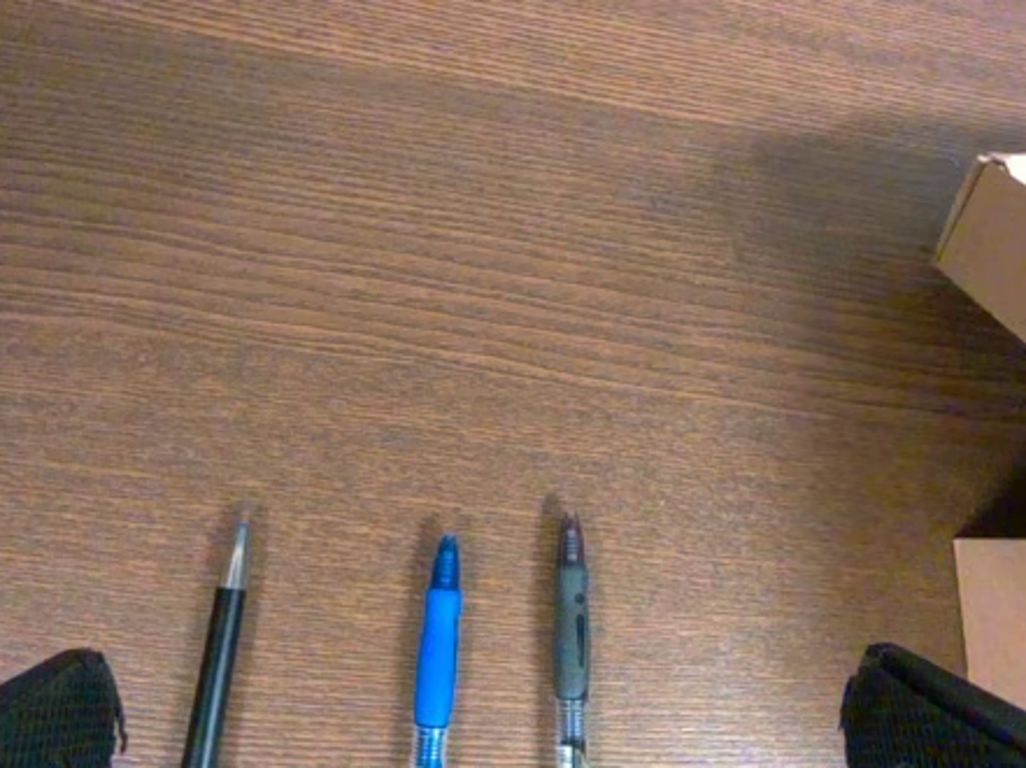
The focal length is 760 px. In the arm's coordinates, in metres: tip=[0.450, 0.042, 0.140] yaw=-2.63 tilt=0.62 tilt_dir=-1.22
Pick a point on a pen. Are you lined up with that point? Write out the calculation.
Pen: pixel (440, 601)
Spot straight below the gripper: (439, 600)
Gap right in the picture ≈ 0.000 m
Gap up in the picture ≈ 0.000 m
Picture right, in the arm's axes = (cos(yaw), sin(yaw)) = (cos(-2.63), sin(-2.63)) = (-0.872, -0.490)
Picture up, in the arm's axes = (-sin(yaw), cos(yaw)) = (0.490, -0.872)
Move = gap right × picture right + gap up × picture up = 0.000 × (-0.872, -0.490) + 0.000 × (0.490, -0.872) = (0.000, 0.000) m
New position = tip + move = (0.450, 0.042) + (0.000, 0.000) = (0.450, 0.042) m
Distance to move = √(0.000² + 0.000²) = 0.000 m
Lined up (within 0.02 m)? 0.000 < 0.02, so yes
